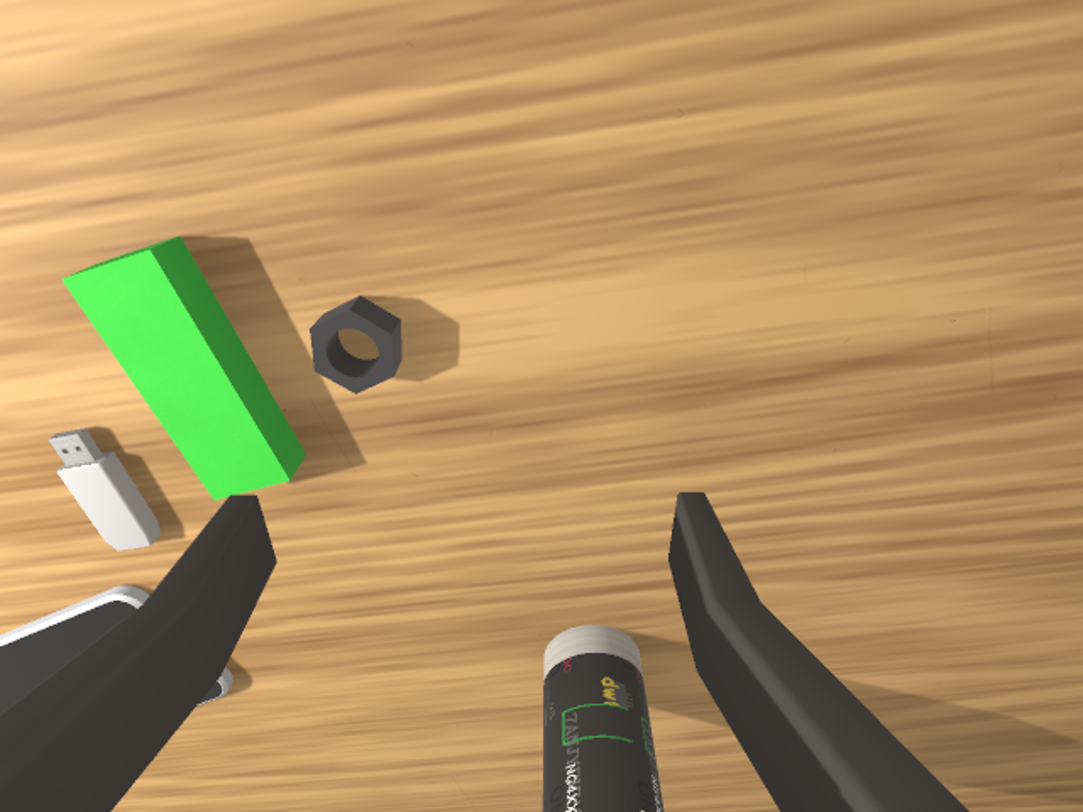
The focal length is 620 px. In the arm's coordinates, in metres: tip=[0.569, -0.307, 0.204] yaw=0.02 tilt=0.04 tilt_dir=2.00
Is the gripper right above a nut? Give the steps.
Nut: pixel (346, 362)
Going straight down, the gripper lands at: (511, 282)
Offset right in the picture ≈ -0.056 m
Offset up in the picture ≈ -0.026 m
Picture right, in the arm's axes = (cos(yaw), sin(yaw)) = (cos(0.02), sin(0.02)) = (1.000, 0.020)
Picture up, in the arm's axes = (-sin(yaw), cos(yaw)) = (-0.020, 1.000)
Move = offset right · picture right + offset up · picture up = -0.056 · (1.000, 0.020) + (-0.026) · (-0.020, 1.000) = (-0.055, -0.027) m
New position = tip + move = (0.569, -0.307) + (-0.055, -0.027) = (0.514, -0.334) m
Length of the move = √((-0.055)² + (-0.027)²) = 0.061 m
Lined up (within 0.02 m)? 0.061 ≥ 0.02, so no
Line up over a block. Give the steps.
Block: pixel (190, 366)
Going straight down, the gripper lands at: (511, 282)
Offset right in the picture ≈ -0.101 m
Offset up in the picture ≈ -0.022 m
Picture right, in the arm's axes = (cos(yaw), sin(yaw)) = (cos(0.02), sin(0.02)) = (1.000, 0.020)
Picture up, in the arm's axes = (-sin(yaw), cos(yaw)) = (-0.020, 1.000)
Move = offset right · picture right + offset up · picture up = -0.101 · (1.000, 0.020) + (-0.022) · (-0.020, 1.000) = (-0.101, -0.024) m
New position = tip + move = (0.569, -0.307) + (-0.101, -0.024) = (0.468, -0.331) m
Length of the move = √((-0.101)² + (-0.024)²) = 0.104 m
Already lined up (within 0.02 m)? 0.104 ≥ 0.02, so no
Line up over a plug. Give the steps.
Plug: pixel (105, 491)
Going straight down, the gripper lands at: (511, 282)
Offset right in the picture ≈ -0.153 m
Offset up in the picture ≈ -0.077 m
Picture right, in the arm's axes = (cos(yaw), sin(yaw)) = (cos(0.02), sin(0.02)) = (1.000, 0.020)
Picture up, in the arm's axes = (-sin(yaw), cos(yaw)) = (-0.020, 1.000)
Move = offset right · picture right + offset up · picture up = -0.153 · (1.000, 0.020) + (-0.077) · (-0.020, 1.000) = (-0.151, -0.080) m
New position = tip + move = (0.569, -0.307) + (-0.151, -0.080) = (0.418, -0.387) m
Length of the move = √((-0.151)² + (-0.080)²) = 0.171 m
Already lined up (within 0.02 m)? 0.171 ≥ 0.02, so no
